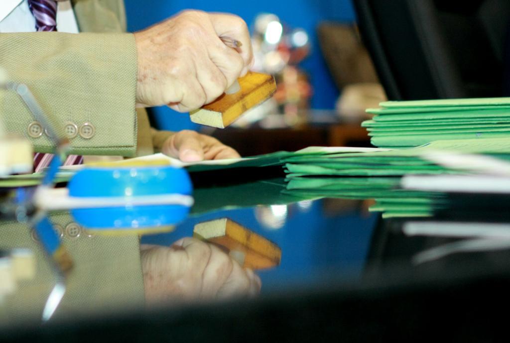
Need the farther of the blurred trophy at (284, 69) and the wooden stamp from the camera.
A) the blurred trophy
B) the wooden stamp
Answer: A)
